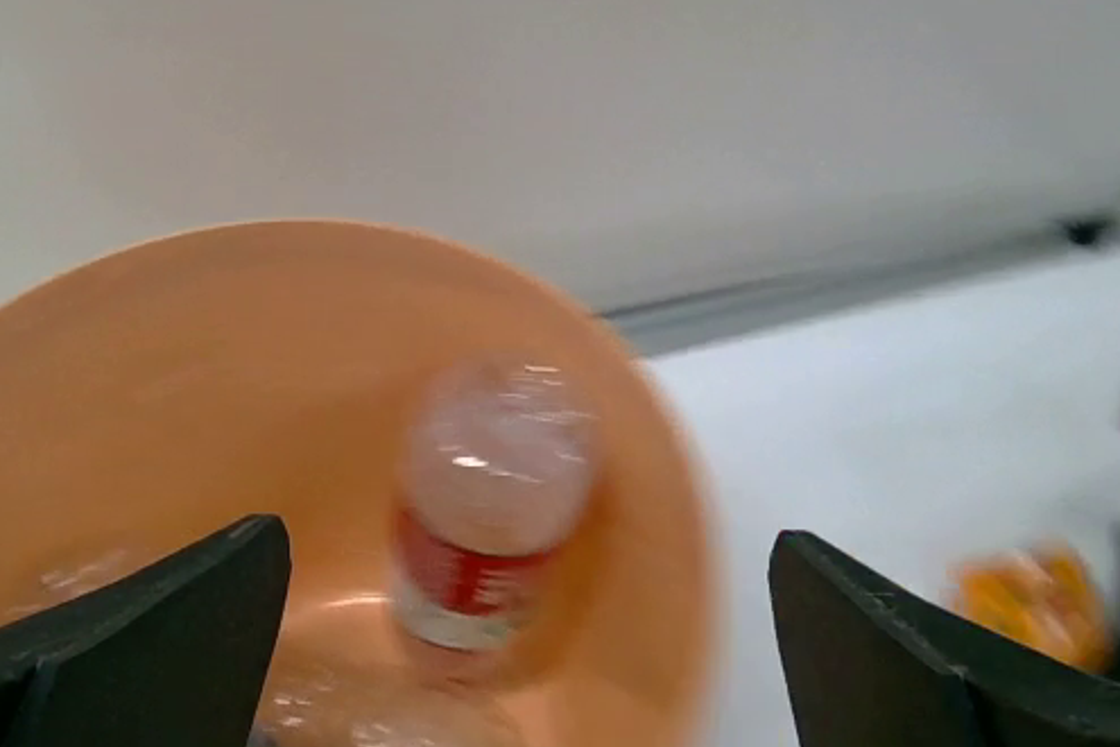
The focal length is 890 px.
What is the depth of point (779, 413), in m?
0.575
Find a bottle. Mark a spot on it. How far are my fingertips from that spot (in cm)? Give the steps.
Where the fingertips would meet: pixel (524, 547), depth ≈ 14.9 cm
Bottle: pixel (498, 451), depth ≈ 27.5 cm
Forward = object depth - fingertip depth = 27.5 - 14.9 = 12.6 cm
Right of the fingertips ≈ -1.3 cm
Down from the fingertips ≈ -1.5 cm
Distance = √(forward² + right² + down²) = √(12.6² + (-1.3)² + (-1.5)²) = 12.8 cm
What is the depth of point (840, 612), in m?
0.113
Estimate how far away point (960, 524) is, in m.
0.540
